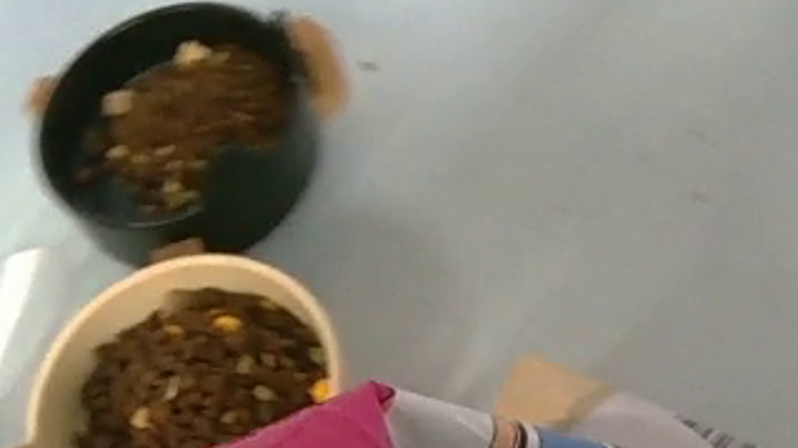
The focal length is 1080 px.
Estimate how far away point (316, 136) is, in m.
0.502
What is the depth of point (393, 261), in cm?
49.2
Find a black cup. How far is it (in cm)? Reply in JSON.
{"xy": [253, 188], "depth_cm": 47.5}
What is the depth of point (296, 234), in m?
0.509
